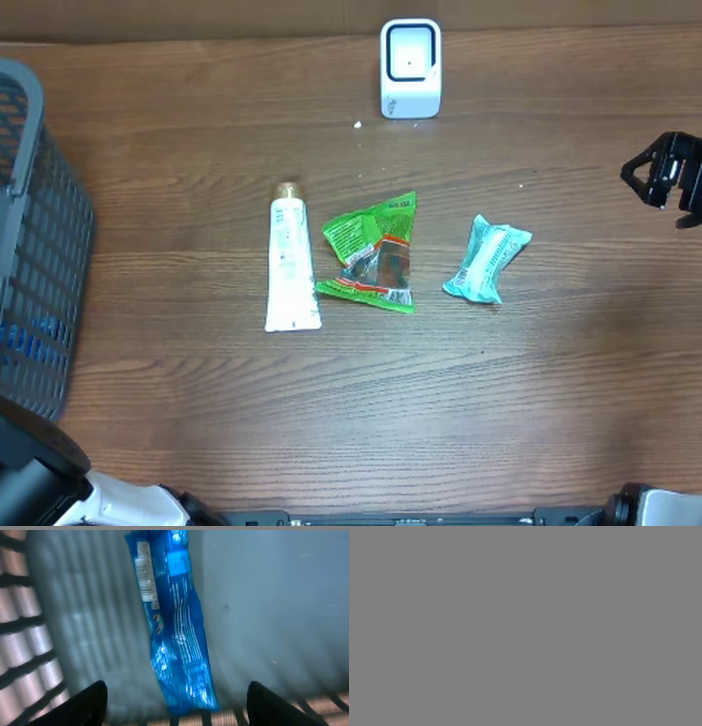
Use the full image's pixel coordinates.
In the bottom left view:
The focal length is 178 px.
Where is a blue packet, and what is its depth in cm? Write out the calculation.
Pixel: (177, 633)
Endpoints: (149, 632), (202, 622)
Size in the image = √((202 - 149)² + (632 - 622)²) = 54 px
Real size ≈ 5.3 cm
Distance from the camera = focal length · real size / size in the image = 178 · 5.3 / 54 = 17.5 cm
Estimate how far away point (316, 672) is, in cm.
20.8
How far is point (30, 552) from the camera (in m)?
0.160
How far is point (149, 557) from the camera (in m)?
0.147
